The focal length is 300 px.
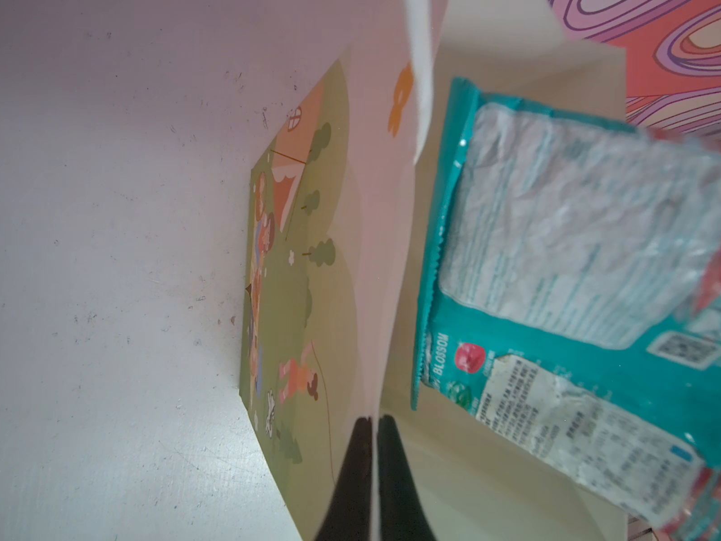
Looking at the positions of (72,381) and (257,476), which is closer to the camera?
(72,381)

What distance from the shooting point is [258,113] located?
1.055 ft

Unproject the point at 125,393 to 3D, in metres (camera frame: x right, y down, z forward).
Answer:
(-0.203, 0.100, 0.268)

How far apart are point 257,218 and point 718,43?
0.72m

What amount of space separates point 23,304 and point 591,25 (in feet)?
2.44

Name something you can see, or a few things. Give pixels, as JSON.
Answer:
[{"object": "teal-white packet", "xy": [587, 281]}]

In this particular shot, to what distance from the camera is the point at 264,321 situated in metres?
0.23

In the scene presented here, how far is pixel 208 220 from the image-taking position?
0.30 m

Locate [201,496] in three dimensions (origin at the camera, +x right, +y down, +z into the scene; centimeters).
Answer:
(-14.9, 19.8, 29.0)

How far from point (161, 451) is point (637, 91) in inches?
34.77

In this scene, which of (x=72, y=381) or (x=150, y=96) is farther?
(x=150, y=96)

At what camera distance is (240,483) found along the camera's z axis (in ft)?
1.00

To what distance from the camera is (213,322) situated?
298 millimetres

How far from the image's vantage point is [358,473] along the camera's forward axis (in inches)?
2.82

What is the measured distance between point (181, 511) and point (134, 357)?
139 millimetres

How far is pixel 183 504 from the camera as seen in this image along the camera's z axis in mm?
284

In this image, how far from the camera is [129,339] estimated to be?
0.27 m

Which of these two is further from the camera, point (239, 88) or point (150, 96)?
point (239, 88)
